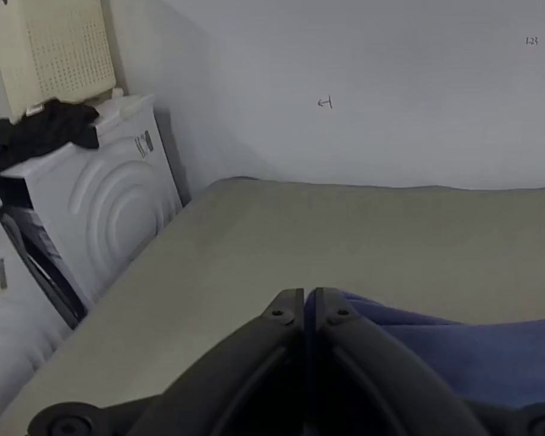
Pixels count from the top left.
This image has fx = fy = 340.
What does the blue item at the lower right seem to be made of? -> It seems to be made of soft fabric.
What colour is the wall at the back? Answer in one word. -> White
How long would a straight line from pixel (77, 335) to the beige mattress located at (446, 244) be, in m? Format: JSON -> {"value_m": 0.931}
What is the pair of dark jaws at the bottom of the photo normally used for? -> Gripping and picking things up
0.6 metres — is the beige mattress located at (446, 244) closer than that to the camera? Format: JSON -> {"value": false}
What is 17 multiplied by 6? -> 17 multiplied by 6 is 102.
